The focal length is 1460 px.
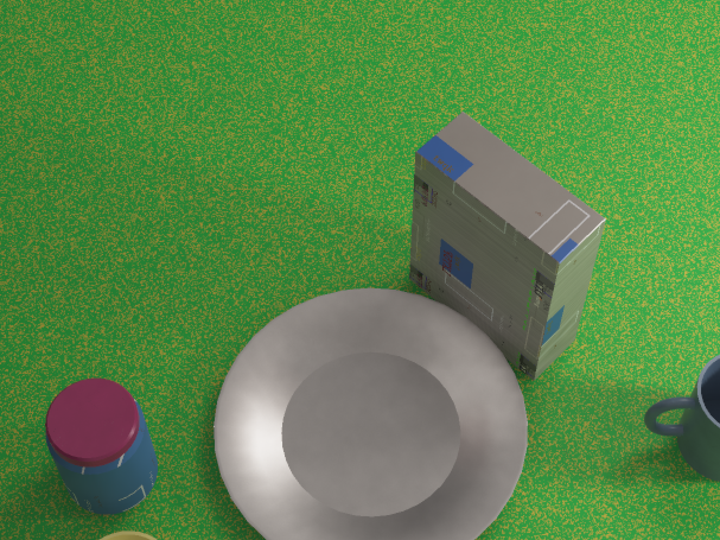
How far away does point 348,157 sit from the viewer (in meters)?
1.418

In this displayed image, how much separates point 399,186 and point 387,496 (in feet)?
1.044

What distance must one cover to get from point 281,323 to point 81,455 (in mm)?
240

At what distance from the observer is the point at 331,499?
1234 millimetres

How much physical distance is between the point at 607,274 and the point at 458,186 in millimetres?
254

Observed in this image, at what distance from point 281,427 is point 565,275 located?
289 mm

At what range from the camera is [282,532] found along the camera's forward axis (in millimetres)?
1205

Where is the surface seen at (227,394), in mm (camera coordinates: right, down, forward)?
(-115, 108, 1267)

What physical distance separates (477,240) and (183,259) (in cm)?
30.9

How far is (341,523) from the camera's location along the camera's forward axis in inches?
47.98

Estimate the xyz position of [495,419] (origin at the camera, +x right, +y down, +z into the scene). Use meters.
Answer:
(0.117, 0.129, 1.260)

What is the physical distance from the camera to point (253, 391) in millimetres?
1275

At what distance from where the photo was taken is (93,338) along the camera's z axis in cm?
131.8

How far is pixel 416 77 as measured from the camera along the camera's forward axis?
1468mm

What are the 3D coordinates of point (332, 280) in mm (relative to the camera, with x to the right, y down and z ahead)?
(-25, 10, 1347)

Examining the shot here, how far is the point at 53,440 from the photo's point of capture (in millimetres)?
1145

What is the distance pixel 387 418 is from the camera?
1.271 meters
